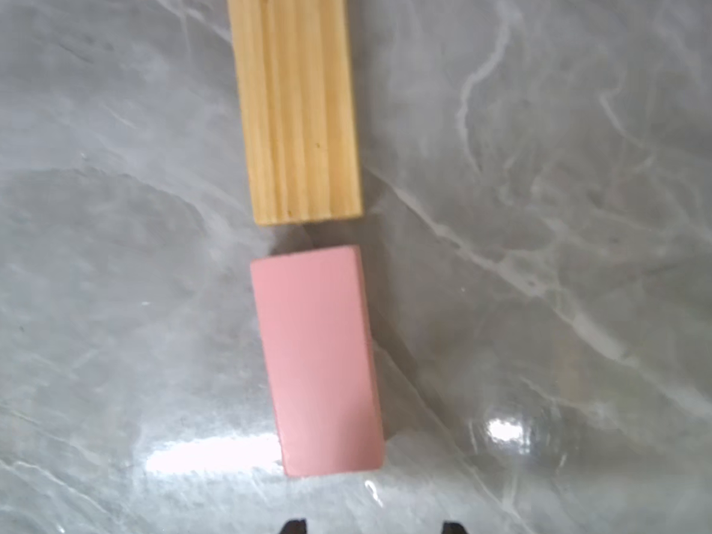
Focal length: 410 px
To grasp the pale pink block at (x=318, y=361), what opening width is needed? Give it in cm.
Approximately 3.0 cm
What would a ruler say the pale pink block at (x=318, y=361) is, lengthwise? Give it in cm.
Approximately 6.0 cm
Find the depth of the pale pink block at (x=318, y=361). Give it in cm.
Approximately 11.4 cm
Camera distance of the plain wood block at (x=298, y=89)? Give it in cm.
Approximately 10.3 cm
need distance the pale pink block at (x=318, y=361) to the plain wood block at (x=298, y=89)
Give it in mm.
Approximately 67 mm
